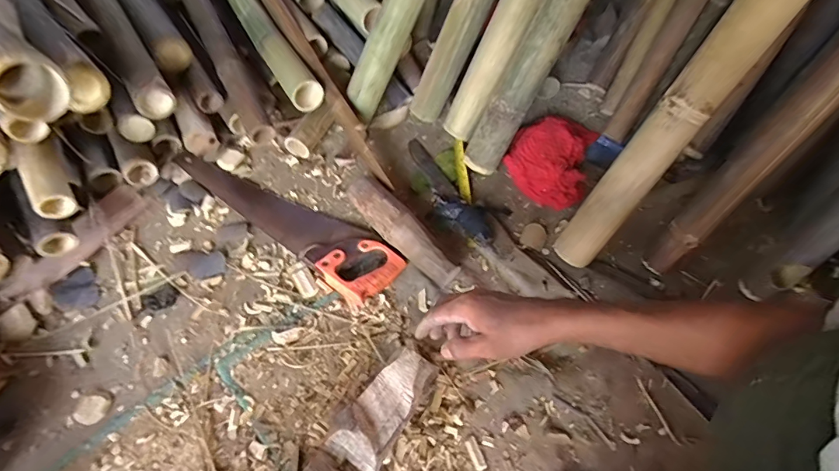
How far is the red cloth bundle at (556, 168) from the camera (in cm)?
93.9
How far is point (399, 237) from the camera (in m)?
0.75
